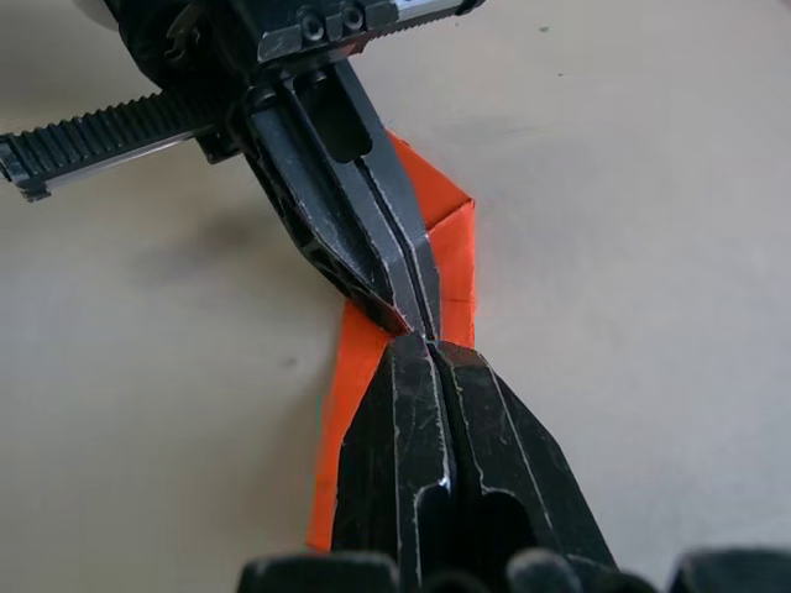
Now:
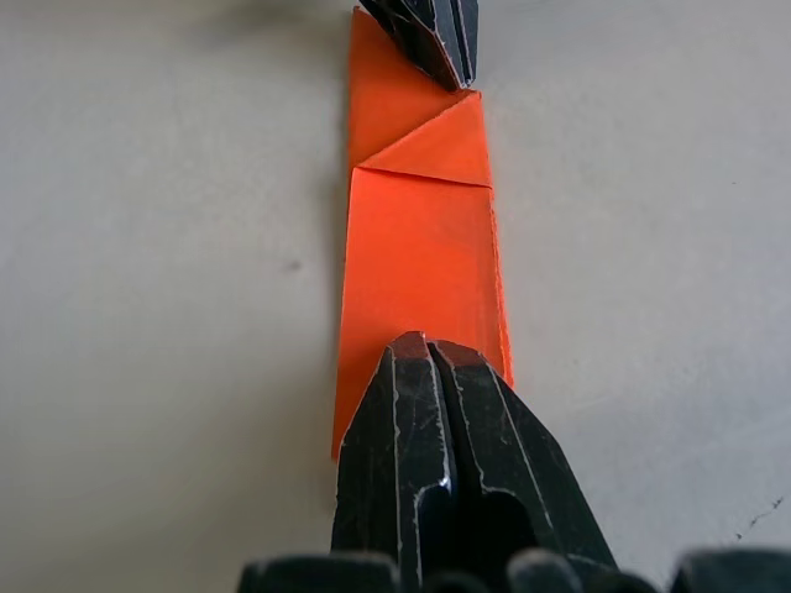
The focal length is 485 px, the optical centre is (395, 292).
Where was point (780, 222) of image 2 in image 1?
[734, 368]
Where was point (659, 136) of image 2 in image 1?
[628, 280]
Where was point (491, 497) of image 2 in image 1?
on the gripper
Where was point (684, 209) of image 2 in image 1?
[646, 350]
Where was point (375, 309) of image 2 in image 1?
hidden
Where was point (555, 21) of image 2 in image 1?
[543, 169]
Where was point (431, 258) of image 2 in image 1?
hidden
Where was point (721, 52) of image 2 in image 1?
[687, 205]
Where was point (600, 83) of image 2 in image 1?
[578, 228]
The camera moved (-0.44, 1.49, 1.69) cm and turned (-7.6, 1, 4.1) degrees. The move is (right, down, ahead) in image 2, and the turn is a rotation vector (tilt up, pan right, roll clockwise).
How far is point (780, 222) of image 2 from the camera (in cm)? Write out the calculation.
In image 1: (734, 368)
Lens distortion: small
With the camera's turn undone = (734, 368) rotated by (7.6, -1, -4.1) degrees = (721, 279)
Shift in x = 721 - 780 = -59 px
Pixels from centre = 721 - 395 = 326 px
Depth = (focal length * move right - pixels from centre * move ahead) / shift = (485 * (-0.44) - 326 * 1.69) / (-59) = (-213.4 - 550.94) / (-59) = -764.34 / (-59) = 13.0 cm
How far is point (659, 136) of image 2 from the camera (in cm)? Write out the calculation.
In image 1: (628, 280)
Lens distortion: small
With the camera's turn undone = (628, 280) rotated by (7.6, -1, -4.1) degrees = (617, 199)
Shift in y = 199 - 136 = 63 px
Pixels from centre = 199 - 292 = -93 px
Depth = (focal length * move down - pixels from centre * move ahead) / shift = (485 * 1.49 - (-93) * 1.69) / 63 = (722.65 - (-157.17)) / 63 = 879.82 / 63 = 14.0 cm
